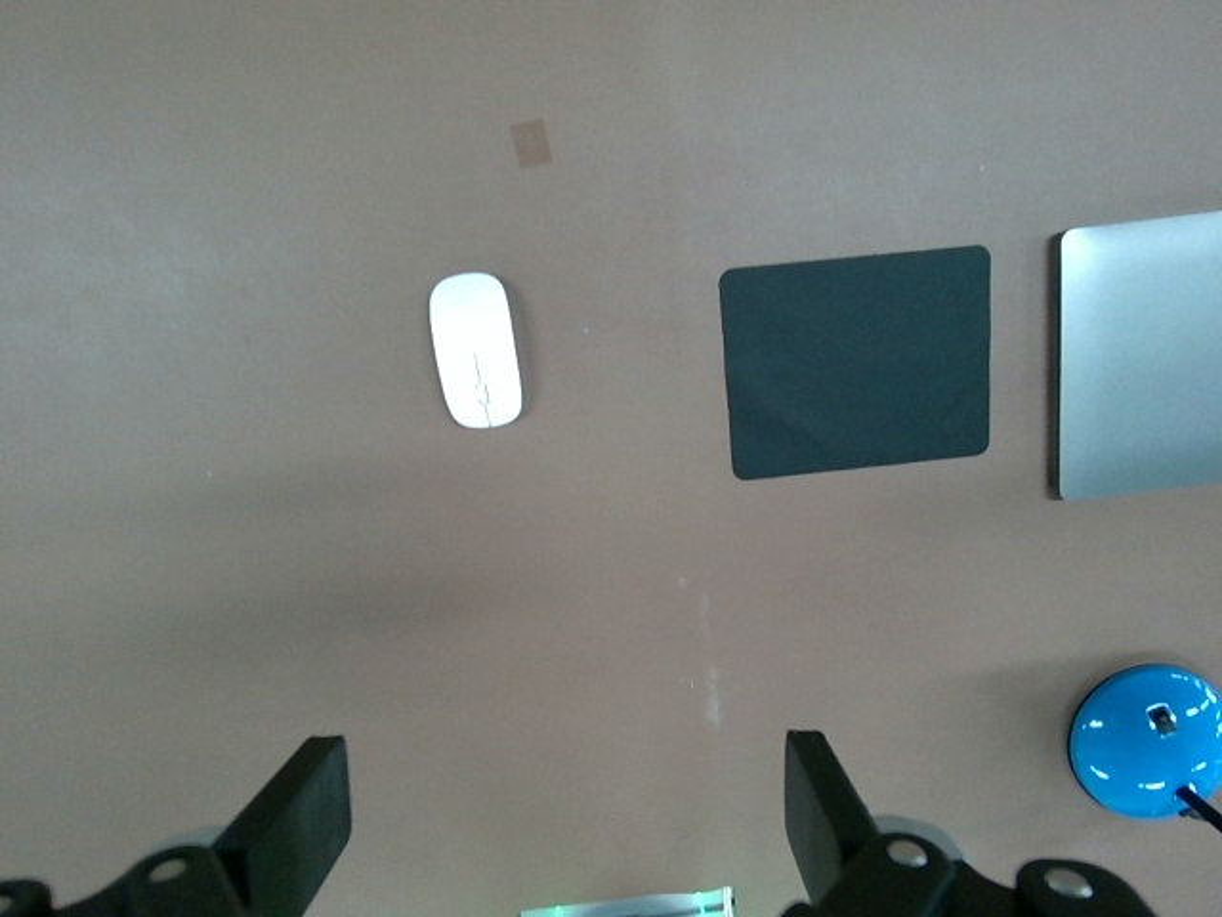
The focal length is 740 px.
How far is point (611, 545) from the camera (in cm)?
59.2
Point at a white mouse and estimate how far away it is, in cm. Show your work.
Location: (474, 352)
Edges: (463, 273), (486, 428)
Span in pixels = sqrt((486 - 463)^2 + (428 - 273)^2) = 157 px
Actual span: about 11.4 cm
Depth = focal length * actual span / span in pixels = 740 * 11.4 / 157 = 53.7 cm
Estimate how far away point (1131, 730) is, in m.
0.631
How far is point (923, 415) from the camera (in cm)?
58.1
